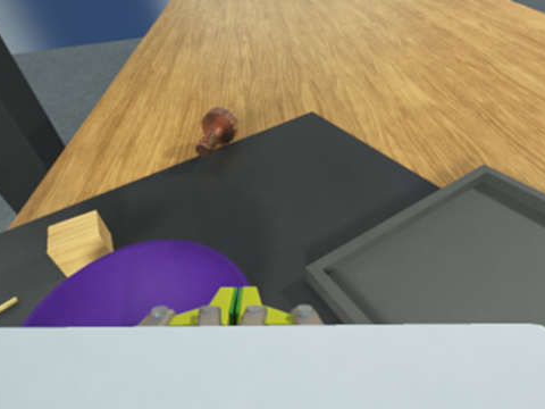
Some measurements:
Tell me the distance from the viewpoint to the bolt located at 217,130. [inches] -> About 13.4in from the camera.
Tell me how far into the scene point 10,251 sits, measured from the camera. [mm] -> Roughly 272mm.
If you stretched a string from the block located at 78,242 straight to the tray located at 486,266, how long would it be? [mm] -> They're about 277mm apart.
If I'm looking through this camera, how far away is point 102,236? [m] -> It's about 0.246m away.
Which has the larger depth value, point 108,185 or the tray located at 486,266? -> Point 108,185.
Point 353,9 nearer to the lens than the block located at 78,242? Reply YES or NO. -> NO
